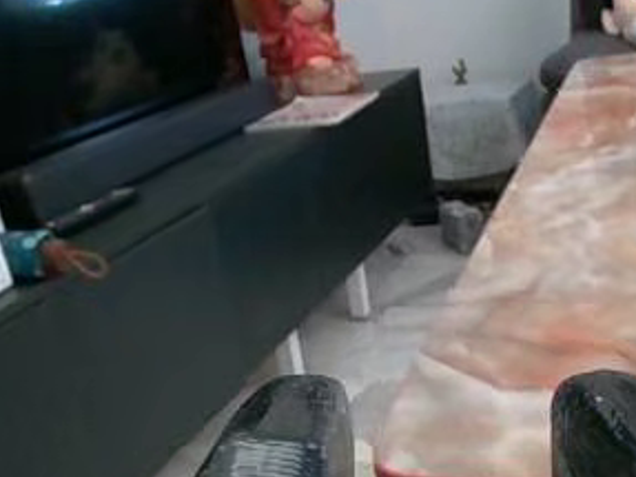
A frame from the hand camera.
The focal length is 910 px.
Input: Is it the surface at 497,307 or the surface at 575,149 that's farther from the camera?
Output: The surface at 575,149, I'd say.
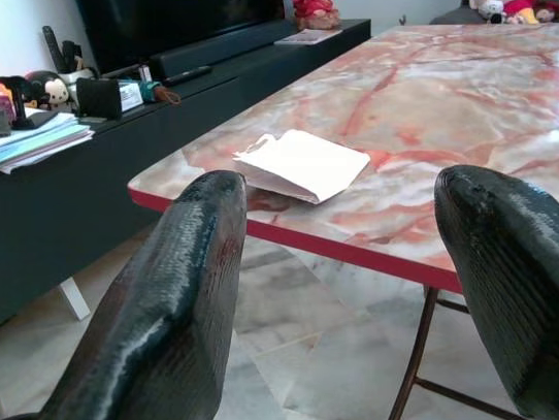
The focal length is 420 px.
Input: Is it the surface at 427,393 or the surface at 358,231 that's farther from the camera?
Output: The surface at 427,393, I'd say.
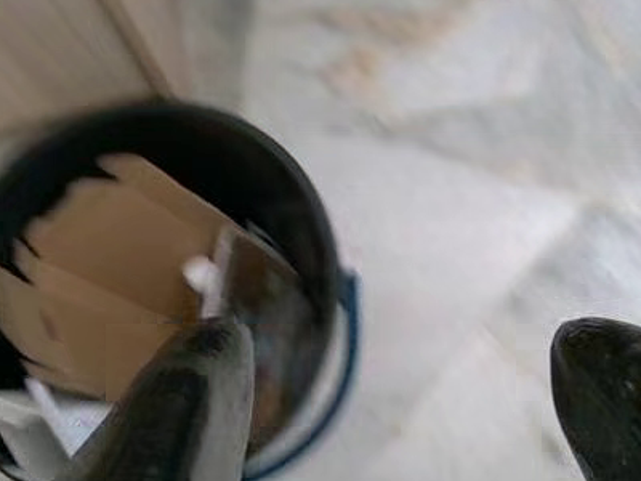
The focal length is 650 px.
Input: Is it the surface at 624,383 or the surface at 350,145 that's farther from the camera?
Output: The surface at 350,145, I'd say.
